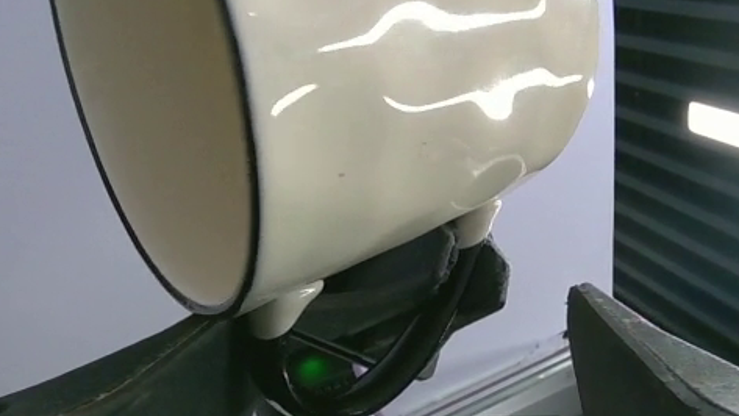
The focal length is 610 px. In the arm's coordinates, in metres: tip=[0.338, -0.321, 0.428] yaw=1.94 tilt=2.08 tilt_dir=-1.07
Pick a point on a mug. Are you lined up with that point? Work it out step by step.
Mug: pixel (330, 38)
Spot straight below the gripper: (416, 295)
Error right in the image ~ 0.011 m, ignoring height (the point only appears left of the landing spot because of the viewpoint)
Error up in the image ~ -0.076 m, ignoring height (the point only appears above the landing spot because of the viewpoint)
Image right, in the arm's axes = (cos(yaw), sin(yaw)) = (cos(1.94), sin(1.94)) = (-0.361, 0.933)
Image up, in the arm's axes = (-sin(yaw), cos(yaw)) = (-0.933, -0.361)
Move = error right * image right + error up * image up = 0.011 * (-0.361, 0.933) + (-0.076) * (-0.933, -0.361) = (0.067, 0.038) m
New position = tip + move = (0.338, -0.321) + (0.067, 0.038) = (0.405, -0.283) m
Length of the move = sqrt(0.067**2 + 0.038**2) = 0.077 m
Lined up (within 0.02 m)? 0.077 >= 0.02, so no
